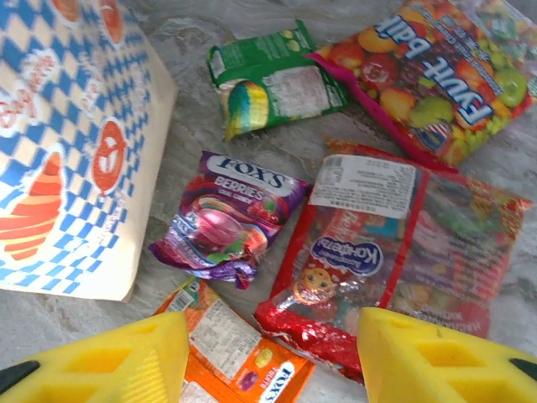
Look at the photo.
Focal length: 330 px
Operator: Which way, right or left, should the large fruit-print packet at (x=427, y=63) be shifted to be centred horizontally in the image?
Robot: left
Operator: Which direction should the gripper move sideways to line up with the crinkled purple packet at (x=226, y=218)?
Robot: left
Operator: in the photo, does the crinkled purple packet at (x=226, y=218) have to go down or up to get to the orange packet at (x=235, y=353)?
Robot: down
